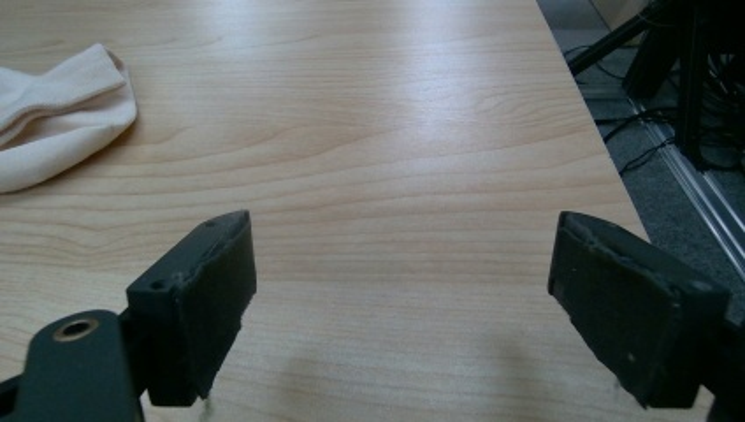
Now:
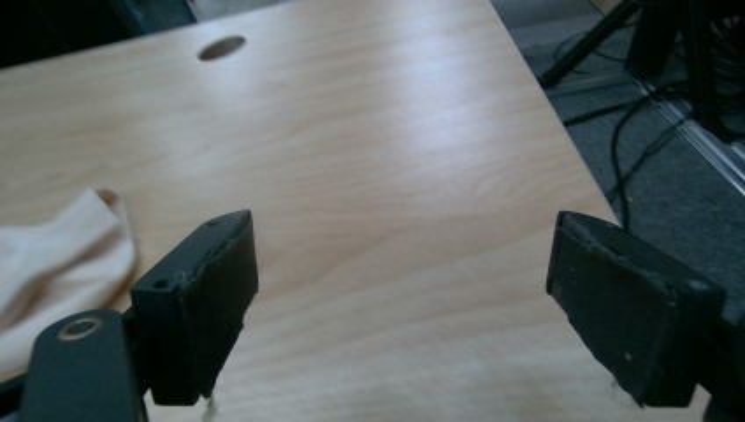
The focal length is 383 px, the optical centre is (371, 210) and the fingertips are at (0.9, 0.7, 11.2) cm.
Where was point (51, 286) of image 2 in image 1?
[47, 125]
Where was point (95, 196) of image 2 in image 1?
[102, 49]
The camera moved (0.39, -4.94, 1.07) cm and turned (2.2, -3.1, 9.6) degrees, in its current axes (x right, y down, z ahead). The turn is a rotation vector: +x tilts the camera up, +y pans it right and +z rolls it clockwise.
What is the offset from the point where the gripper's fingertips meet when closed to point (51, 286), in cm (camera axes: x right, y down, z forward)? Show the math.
Match in image 1: (47, 125)
Lens distortion: small
With the camera's turn undone = (47, 125) rotated by (-2.2, 3.1, -9.6) degrees = (75, 194)
Shift in y = 194 - 286 = -92 px
Pixels from centre = 194 - 210 = -16 px
Depth = (focal length * move down - pixels from centre * move ahead) / shift = (383 * (-4.94) - (-16) * 1.07) / (-92) = (-1892.02 - (-17.12)) / (-92) = -1874.9 / (-92) = 20.4 cm
Right of the camera: about -17.2 cm
Down from the camera: about 4.1 cm
From the fingertips = (right, down, depth) - fingertips = (-17.2, 4.1, 20.4) - (0.9, 0.7, 11.2) = (-18.1, 3.4, 9.2) cm
Between the fingers? no
